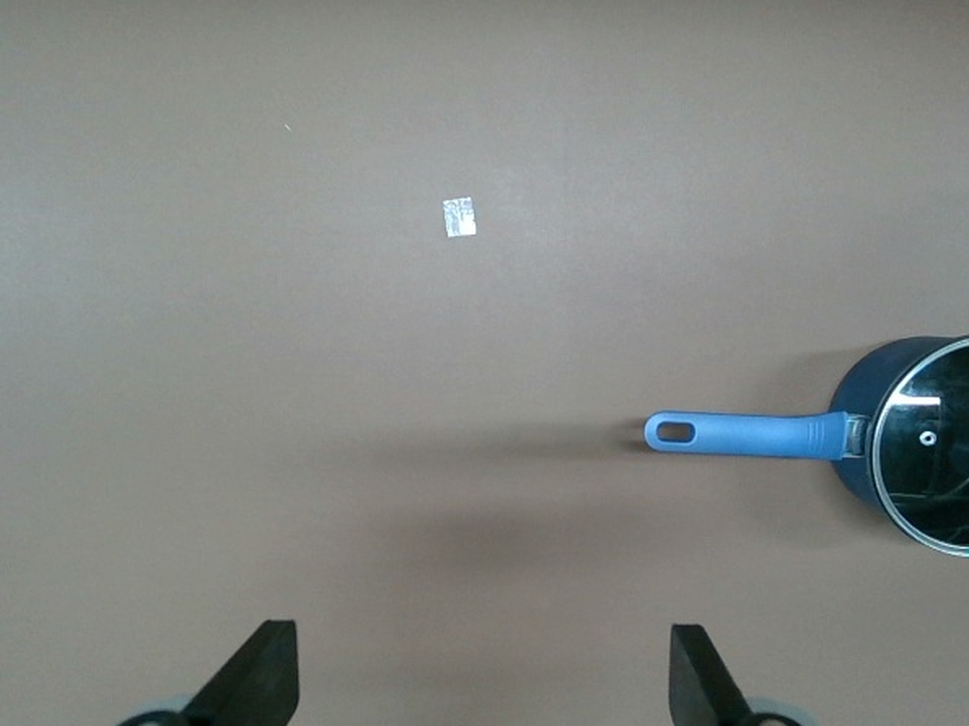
the pot at (862, 391) offset left or right (centimeters): 28.0 right
